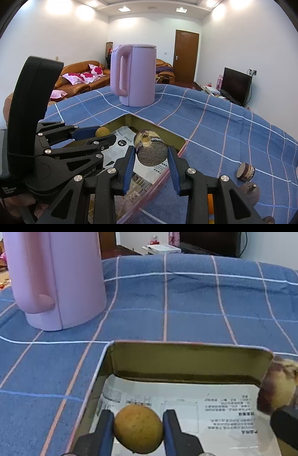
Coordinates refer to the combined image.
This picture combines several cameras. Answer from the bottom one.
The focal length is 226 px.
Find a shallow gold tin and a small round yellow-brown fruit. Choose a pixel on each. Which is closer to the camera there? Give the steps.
Shallow gold tin: at (181, 362), depth ≈ 20.1 cm
Small round yellow-brown fruit: at (138, 428), depth ≈ 10.1 cm
Comparison: 10.1 < 20.1
Closer to the camera: small round yellow-brown fruit
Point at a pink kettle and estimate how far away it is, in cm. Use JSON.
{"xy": [56, 251], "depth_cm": 24.1}
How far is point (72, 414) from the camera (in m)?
0.189
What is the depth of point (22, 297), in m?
0.213
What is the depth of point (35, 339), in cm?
28.7
